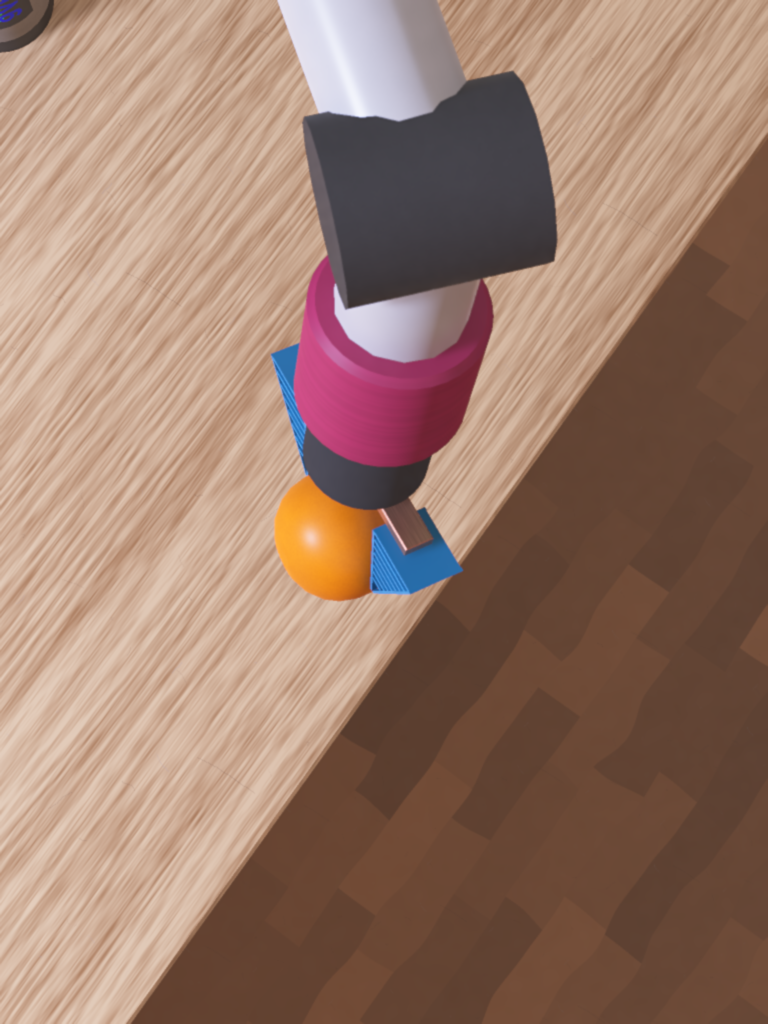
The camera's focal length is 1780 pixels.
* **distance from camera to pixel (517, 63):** 1.03 meters
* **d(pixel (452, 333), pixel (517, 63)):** 0.42 meters
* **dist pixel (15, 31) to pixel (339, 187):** 0.49 meters
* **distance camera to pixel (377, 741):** 1.87 meters
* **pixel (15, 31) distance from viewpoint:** 1.00 meters
